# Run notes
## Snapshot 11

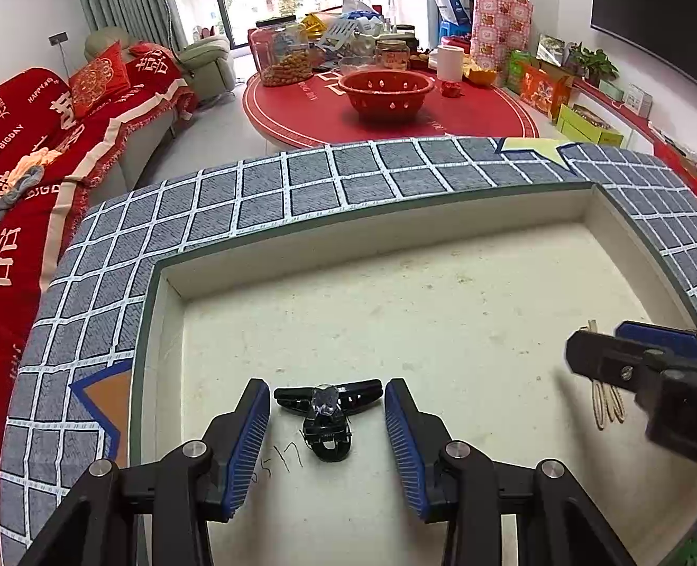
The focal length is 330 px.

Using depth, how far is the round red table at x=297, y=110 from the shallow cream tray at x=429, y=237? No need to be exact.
It's about 0.60 metres.
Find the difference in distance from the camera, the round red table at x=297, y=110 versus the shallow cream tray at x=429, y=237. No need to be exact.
The round red table at x=297, y=110 is farther by 0.46 metres.
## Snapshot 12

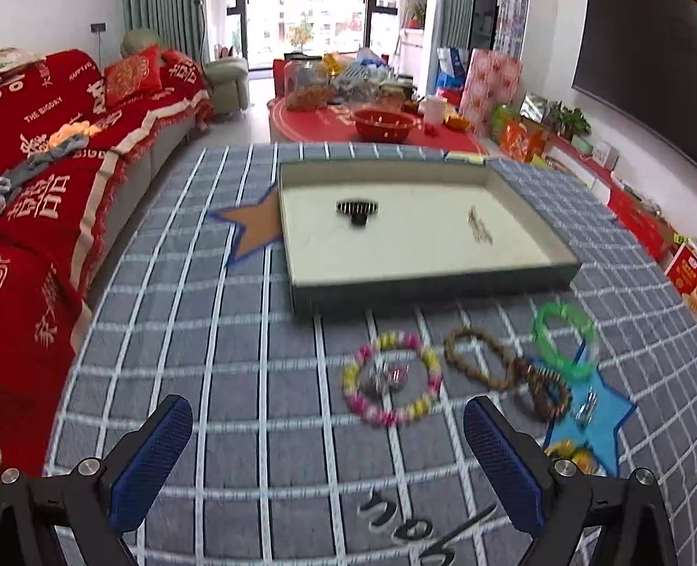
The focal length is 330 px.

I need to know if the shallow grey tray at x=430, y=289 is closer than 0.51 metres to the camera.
yep
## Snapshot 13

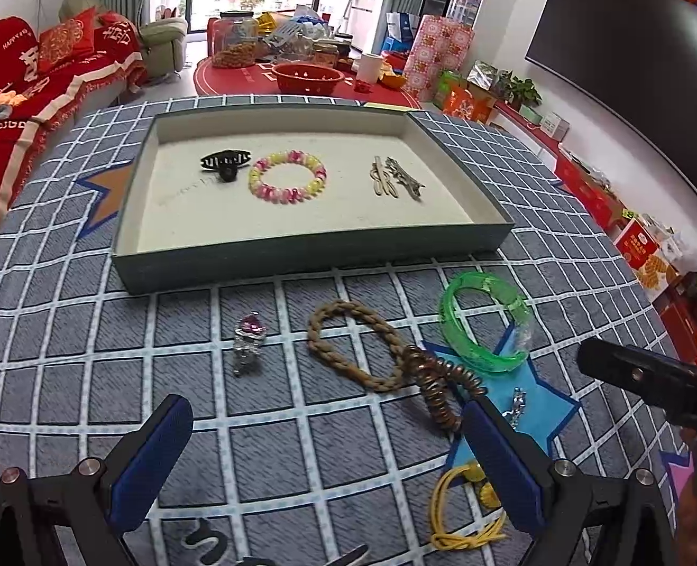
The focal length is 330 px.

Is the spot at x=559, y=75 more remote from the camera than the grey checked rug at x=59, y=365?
yep
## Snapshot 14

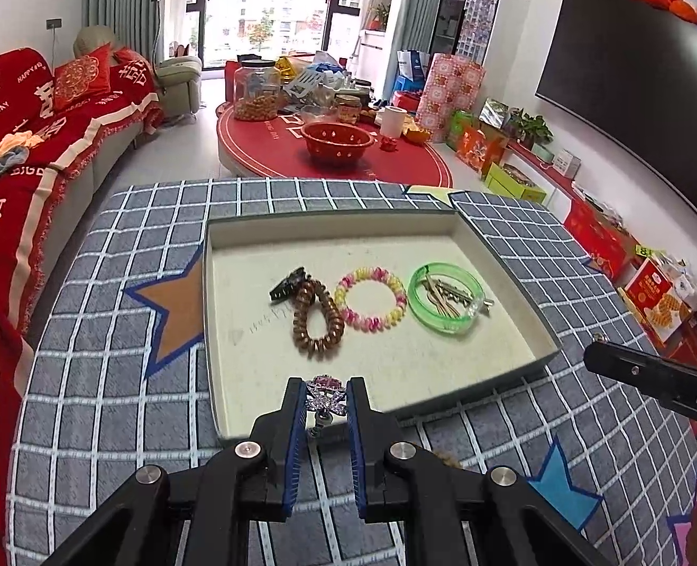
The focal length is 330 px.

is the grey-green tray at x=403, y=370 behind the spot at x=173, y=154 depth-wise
nope
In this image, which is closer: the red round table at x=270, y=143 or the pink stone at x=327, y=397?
The closer one is the pink stone.
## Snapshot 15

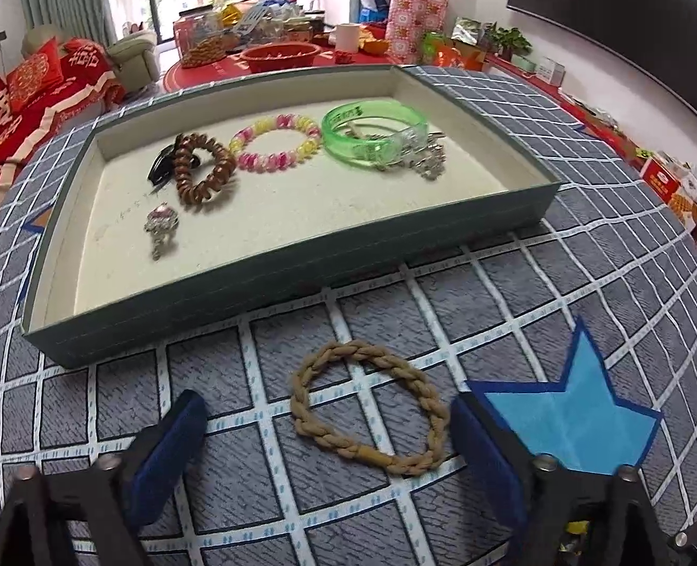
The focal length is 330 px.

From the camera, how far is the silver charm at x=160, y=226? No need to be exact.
0.15 metres from the camera.
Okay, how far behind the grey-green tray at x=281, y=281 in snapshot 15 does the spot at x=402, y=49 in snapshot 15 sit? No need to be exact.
by 1.86 metres
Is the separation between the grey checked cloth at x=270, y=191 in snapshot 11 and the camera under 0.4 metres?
yep
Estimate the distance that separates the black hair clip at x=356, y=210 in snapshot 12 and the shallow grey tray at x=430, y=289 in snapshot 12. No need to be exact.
I'd say 0.12 metres.
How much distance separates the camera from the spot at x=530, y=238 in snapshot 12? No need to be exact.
0.35 metres.
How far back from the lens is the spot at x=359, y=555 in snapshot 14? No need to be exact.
It's 0.14 metres away.
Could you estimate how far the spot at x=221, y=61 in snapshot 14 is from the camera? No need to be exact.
About 3.46 metres.
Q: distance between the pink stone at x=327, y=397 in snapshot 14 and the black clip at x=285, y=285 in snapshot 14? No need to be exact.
It comes to 0.16 metres.
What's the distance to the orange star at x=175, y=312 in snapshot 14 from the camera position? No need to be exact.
About 0.25 metres from the camera.
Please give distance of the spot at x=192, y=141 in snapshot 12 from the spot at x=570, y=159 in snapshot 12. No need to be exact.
The distance is about 2.60 metres.
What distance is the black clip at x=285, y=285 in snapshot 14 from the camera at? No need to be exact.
Estimated at 0.27 metres.
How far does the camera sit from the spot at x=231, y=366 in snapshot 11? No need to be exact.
Estimated at 0.15 metres.
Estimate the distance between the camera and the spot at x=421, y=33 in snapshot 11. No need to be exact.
It's roughly 2.61 metres from the lens.
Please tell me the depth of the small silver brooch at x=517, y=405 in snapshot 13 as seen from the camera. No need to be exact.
Approximately 0.16 metres.
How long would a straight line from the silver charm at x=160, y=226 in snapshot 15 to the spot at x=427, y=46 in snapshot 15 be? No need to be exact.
It's about 2.63 metres.
